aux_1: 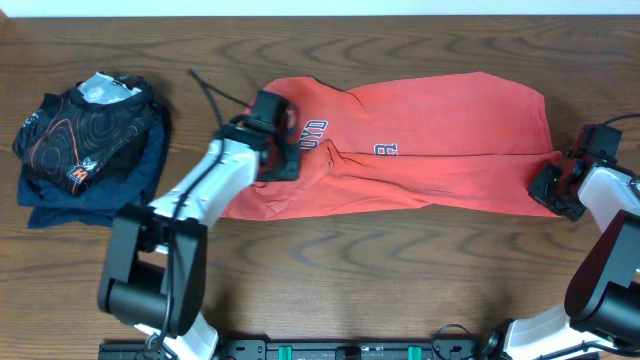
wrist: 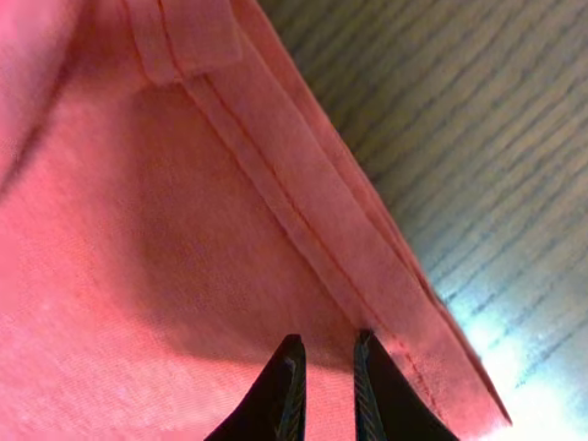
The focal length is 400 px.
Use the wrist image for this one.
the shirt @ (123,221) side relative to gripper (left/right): Left
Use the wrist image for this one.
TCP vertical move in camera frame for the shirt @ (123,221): Up
